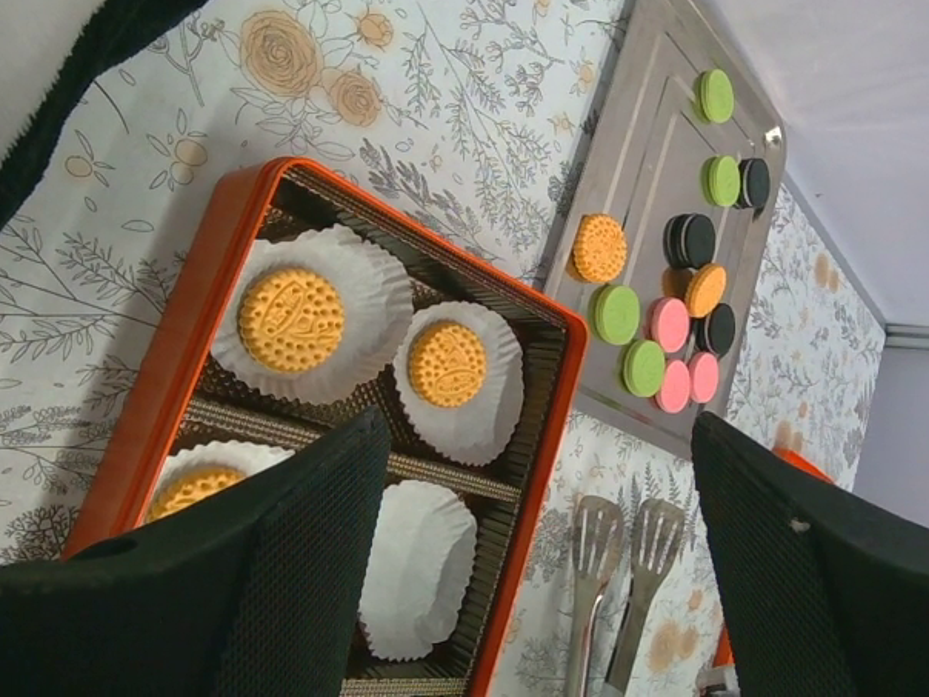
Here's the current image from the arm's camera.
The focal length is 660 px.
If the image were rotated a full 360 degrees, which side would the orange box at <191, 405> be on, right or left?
Left.
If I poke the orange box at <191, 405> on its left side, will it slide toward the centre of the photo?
Yes.
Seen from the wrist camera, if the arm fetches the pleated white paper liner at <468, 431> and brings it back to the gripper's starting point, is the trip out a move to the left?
Yes.
